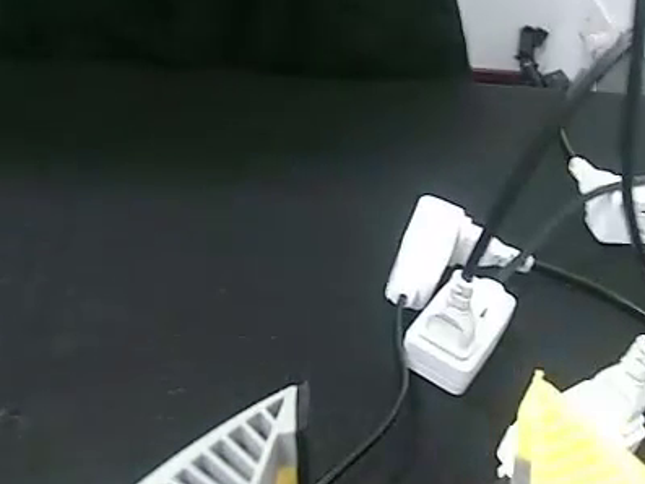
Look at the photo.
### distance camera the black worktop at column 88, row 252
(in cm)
32.7cm

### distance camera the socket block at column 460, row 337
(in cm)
27.9cm

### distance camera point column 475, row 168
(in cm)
40.9cm

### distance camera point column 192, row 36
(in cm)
46.6cm

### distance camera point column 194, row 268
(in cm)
32.8cm

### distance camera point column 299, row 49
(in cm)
48.2cm

